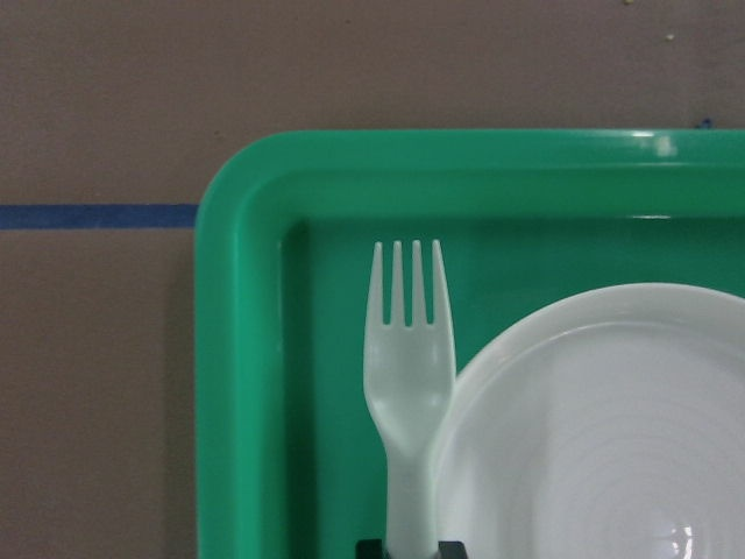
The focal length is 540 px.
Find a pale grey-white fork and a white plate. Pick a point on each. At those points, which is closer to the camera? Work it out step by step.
Pale grey-white fork: at (408, 383), depth ~ 15.9 cm
White plate: at (605, 431), depth ~ 20.0 cm
Compare the depths: 15.9 < 20.0
Closer: pale grey-white fork
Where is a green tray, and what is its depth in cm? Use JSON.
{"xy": [243, 351], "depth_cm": 18.1}
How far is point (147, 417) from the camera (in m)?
0.205
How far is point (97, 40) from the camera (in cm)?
22.1
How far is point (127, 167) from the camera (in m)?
0.215
